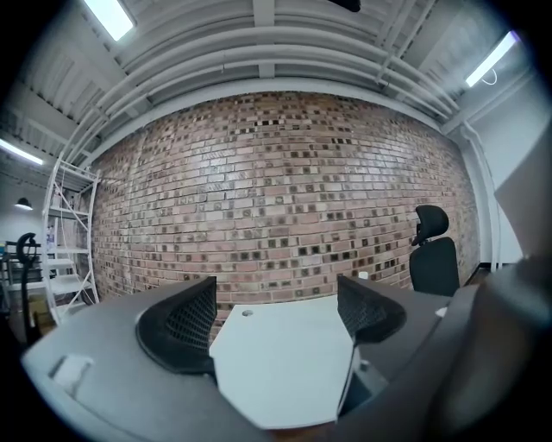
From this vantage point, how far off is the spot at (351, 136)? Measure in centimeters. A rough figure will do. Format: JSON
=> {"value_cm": 79}
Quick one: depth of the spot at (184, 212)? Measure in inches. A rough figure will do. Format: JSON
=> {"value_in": 28}
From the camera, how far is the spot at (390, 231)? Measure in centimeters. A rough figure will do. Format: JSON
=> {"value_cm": 70}
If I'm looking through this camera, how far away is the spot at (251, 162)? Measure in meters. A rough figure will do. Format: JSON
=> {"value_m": 0.75}
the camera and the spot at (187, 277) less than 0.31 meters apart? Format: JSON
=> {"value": false}
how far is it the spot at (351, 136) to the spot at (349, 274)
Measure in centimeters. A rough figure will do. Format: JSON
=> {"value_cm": 95}
